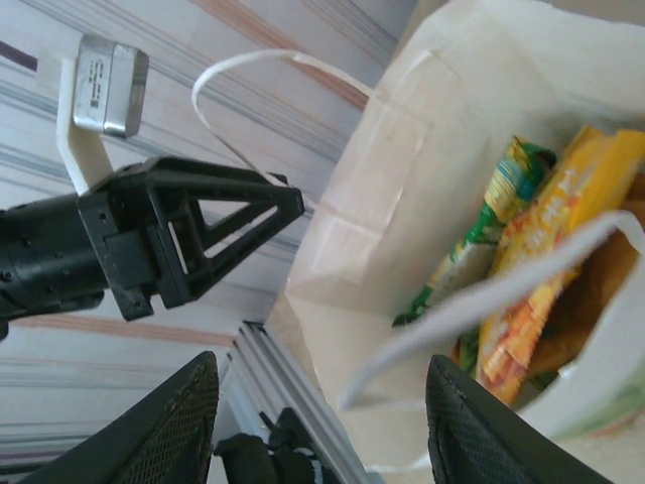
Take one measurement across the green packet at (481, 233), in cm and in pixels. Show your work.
Actual size: about 12.6 cm
Opposite edges: (437, 303), (539, 146)
Size in the image = sqrt((539 - 437)^2 + (303 - 146)^2) = 187 px
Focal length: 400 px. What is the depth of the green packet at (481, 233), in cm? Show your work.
Distance from the camera = focal length * actual size / size in the image = 400 * 12.6 / 187 = 27.0 cm
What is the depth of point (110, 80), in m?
0.18
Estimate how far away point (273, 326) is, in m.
0.70
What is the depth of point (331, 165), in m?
0.74
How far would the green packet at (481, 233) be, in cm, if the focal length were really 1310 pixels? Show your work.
Distance from the camera = focal length * actual size / size in the image = 1310 * 12.6 / 187 = 88.3 cm
